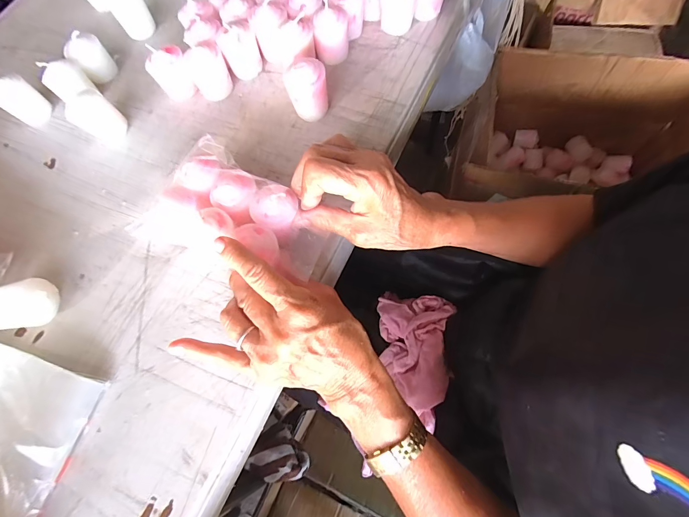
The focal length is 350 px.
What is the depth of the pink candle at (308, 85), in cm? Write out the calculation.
Edge pixels: (302, 57), (308, 121)
True size ~ 6.2 cm
Size in the image = sqrt((308 - 302)**2 + (121 - 57)**2) = 64 px
Depth = focal length * true size / size in the image = 350 * 6.2 / 64 = 33.9 cm
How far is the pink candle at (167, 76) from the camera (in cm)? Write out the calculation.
Edge pixels: (146, 43), (192, 96)
True size ~ 7.2 cm
Size in the image = sqrt((192 - 146)**2 + (96 - 43)**2) = 70 px
Depth = focal length * true size / size in the image = 350 * 7.2 / 70 = 36.0 cm
